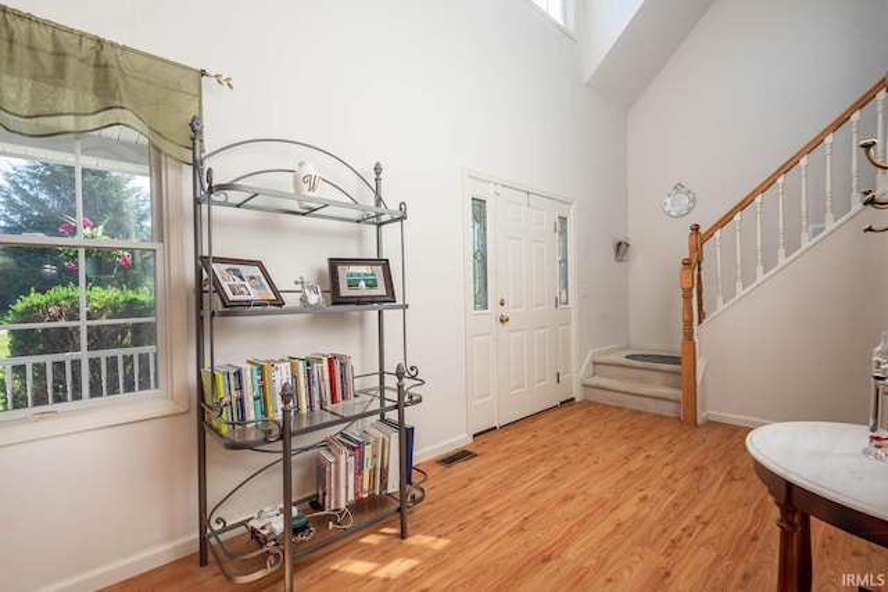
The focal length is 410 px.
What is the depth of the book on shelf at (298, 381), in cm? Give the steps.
Opposite edges: (296, 357), (300, 412)
True size ≈ 26.3 cm
Size in pixels = √((300 − 296)² + (412 − 357)²) = 55 px
Depth = focal length × true size / size in pixels = 410 × 26.3 / 55 = 196.1 cm
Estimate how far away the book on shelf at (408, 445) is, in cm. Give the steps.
Opposite edges: (383, 416), (411, 484)
True size ≈ 43.4 cm
Size in pixels = √((411 − 383)² + (484 − 416)²) = 74 px
Depth = focal length × true size / size in pixels = 410 × 43.4 / 74 = 240.5 cm
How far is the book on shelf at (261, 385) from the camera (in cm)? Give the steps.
Opposite edges: (260, 360), (267, 417)
True size ≈ 25.6 cm
Size in pixels = √((267 − 260)² + (417 − 360)²) = 57 px
Depth = focal length × true size / size in pixels = 410 × 25.6 / 57 = 184.1 cm
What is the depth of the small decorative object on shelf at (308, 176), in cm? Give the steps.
Opposite edges: (307, 162), (307, 195)
True size ≈ 16.8 cm
Size in pixels = 195 − 162 = 33 px
Depth = focal length × true size / size in pixels = 410 × 16.8 / 33 = 208.7 cm
